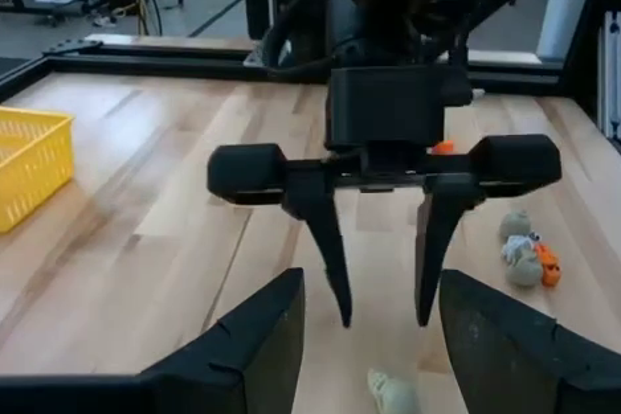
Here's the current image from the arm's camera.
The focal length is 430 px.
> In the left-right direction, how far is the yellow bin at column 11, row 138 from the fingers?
31.2 cm to the left
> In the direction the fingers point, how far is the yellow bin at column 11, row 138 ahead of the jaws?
About 29.7 cm
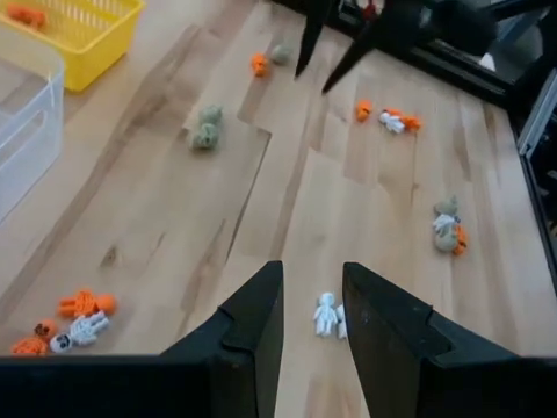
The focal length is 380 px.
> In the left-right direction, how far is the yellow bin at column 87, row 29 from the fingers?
21.7 cm to the left
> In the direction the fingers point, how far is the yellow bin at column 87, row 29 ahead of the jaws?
About 34.2 cm
